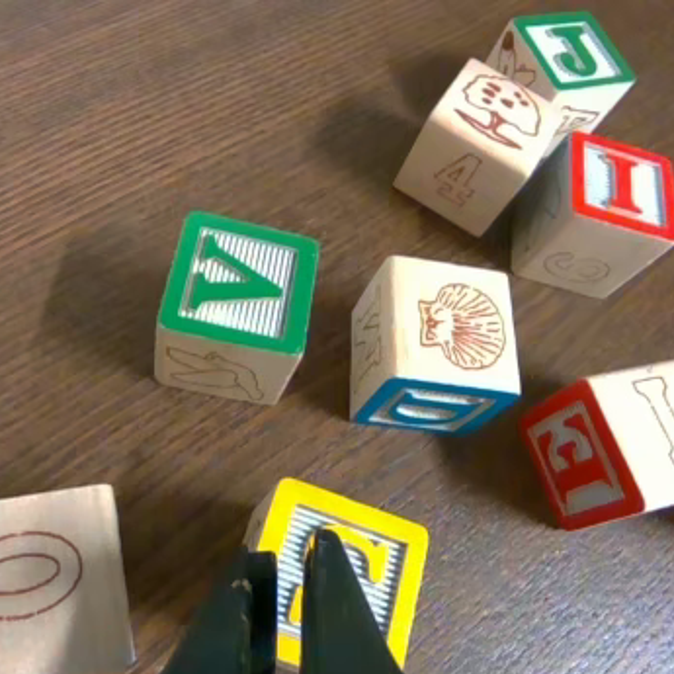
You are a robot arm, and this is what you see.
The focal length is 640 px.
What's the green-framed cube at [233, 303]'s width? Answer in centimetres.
3.1 cm
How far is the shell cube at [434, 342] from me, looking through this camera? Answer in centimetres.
13.6 cm
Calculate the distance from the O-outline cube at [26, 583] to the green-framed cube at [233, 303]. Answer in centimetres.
6.5 cm
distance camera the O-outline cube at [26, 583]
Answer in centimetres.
10.4 cm
